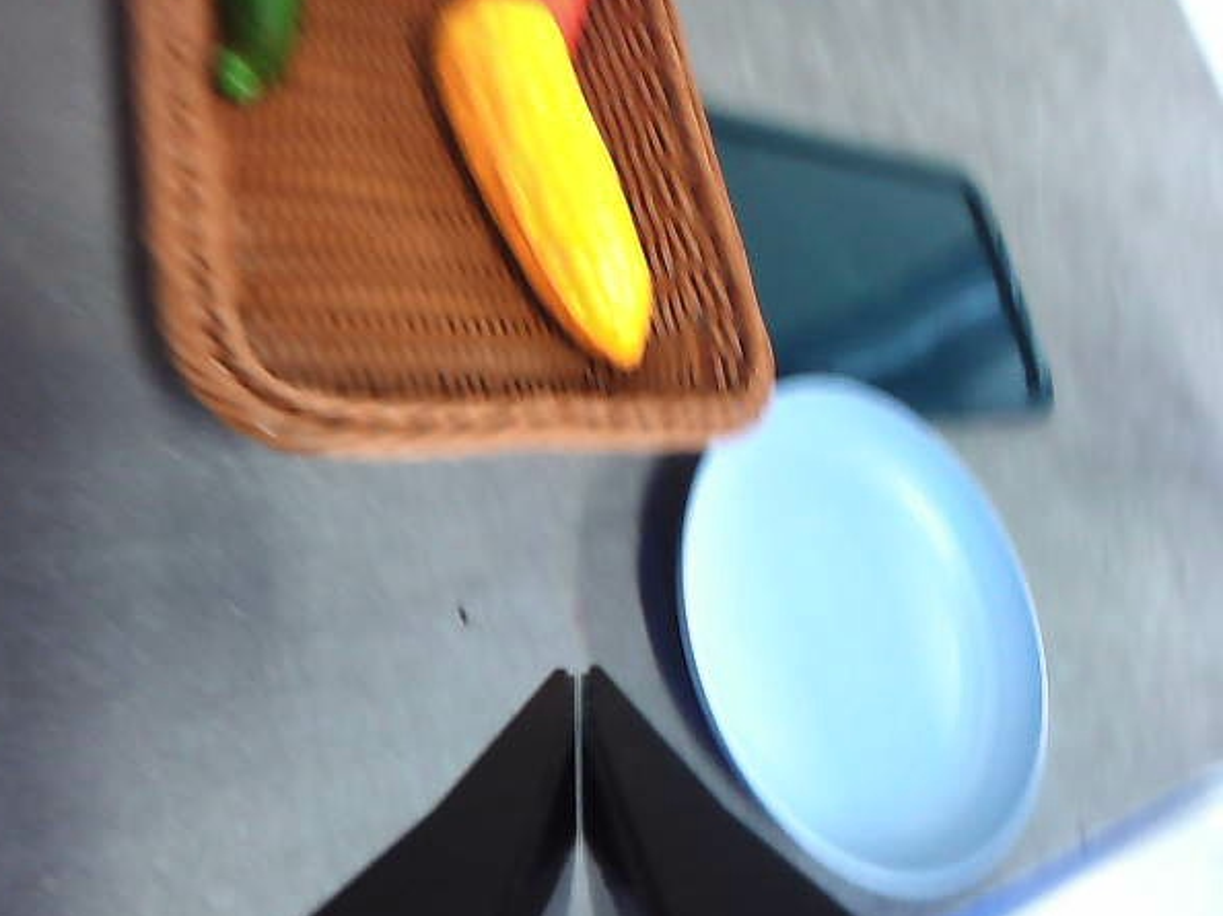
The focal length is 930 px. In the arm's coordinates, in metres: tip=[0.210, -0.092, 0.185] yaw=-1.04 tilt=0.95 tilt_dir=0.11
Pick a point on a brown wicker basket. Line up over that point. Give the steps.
Brown wicker basket: pixel (320, 367)
Spot straight below the gripper: (272, 834)
Error right in the picture ~ -0.010 m, ignoring height (the point only appears right of the landing spot because of the viewpoint)
Error up in the picture ~ 0.135 m
Picture right, in the arm's axes = (cos(yaw), sin(yaw)) = (cos(-1.04), sin(-1.04)) = (0.506, -0.862)
Picture up, in the arm's axes = (-sin(yaw), cos(yaw)) = (0.862, 0.506)
Move = error right * picture right + error up * picture up = -0.010 * (0.506, -0.862) + 0.135 * (0.862, 0.506) = (0.111, 0.077) m
New position = tip + move = (0.210, -0.092) + (0.111, 0.077) = (0.321, -0.015) m
Distance to move = sqrt(0.111**2 + 0.077**2) = 0.135 m
Lined up to begin with (within 0.02 m)? 0.135 >= 0.02, so no
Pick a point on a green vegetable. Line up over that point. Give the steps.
Green vegetable: pixel (258, 23)
Spot straight below the gripper: (272, 834)
Error right in the picture ~ -0.051 m
Error up in the picture ~ 0.226 m
Picture right, in the arm's axes = (cos(yaw), sin(yaw)) = (cos(-1.04), sin(-1.04)) = (0.506, -0.862)
Picture up, in the arm's axes = (-sin(yaw), cos(yaw)) = (0.862, 0.506)
Move = error right * picture right + error up * picture up = -0.051 * (0.506, -0.862) + 0.226 * (0.862, 0.506) = (0.169, 0.158) m
New position = tip + move = (0.210, -0.092) + (0.169, 0.158) = (0.379, 0.066) m
Distance to move = sqrt(0.169**2 + 0.158**2) = 0.231 m
Lined up to begin with (within 0.02 m)? 0.231 >= 0.02, so no
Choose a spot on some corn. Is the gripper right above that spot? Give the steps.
Corn: pixel (546, 169)
Spot straight below the gripper: (272, 834)
Error right in the picture ~ 0.047 m
Error up in the picture ~ 0.209 m
Picture right, in the arm's axes = (cos(yaw), sin(yaw)) = (cos(-1.04), sin(-1.04)) = (0.506, -0.862)
Picture up, in the arm's axes = (-sin(yaw), cos(yaw)) = (0.862, 0.506)
Move = error right * picture right + error up * picture up = 0.047 * (0.506, -0.862) + 0.209 * (0.862, 0.506) = (0.204, 0.065) m
New position = tip + move = (0.210, -0.092) + (0.204, 0.065) = (0.414, -0.027) m
Distance to move = sqrt(0.204**2 + 0.065**2) = 0.214 m
Lined up (within 0.02 m)? 0.214 >= 0.02, so no
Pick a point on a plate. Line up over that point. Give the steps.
Plate: pixel (863, 632)
Spot straight below the gripper: (272, 834)
Error right in the picture ~ 0.235 m
Error up in the picture ~ 0.090 m
Picture right, in the arm's axes = (cos(yaw), sin(yaw)) = (cos(-1.04), sin(-1.04)) = (0.506, -0.862)
Picture up, in the arm's axes = (-sin(yaw), cos(yaw)) = (0.862, 0.506)
Move = error right * picture right + error up * picture up = 0.235 * (0.506, -0.862) + 0.090 * (0.862, 0.506) = (0.196, -0.157) m
New position = tip + move = (0.210, -0.092) + (0.196, -0.157) = (0.406, -0.249) m
Distance to move = sqrt(0.196**2 + (-0.157)**2) = 0.251 m
Lined up to begin with (within 0.02 m)? 0.251 >= 0.02, so no
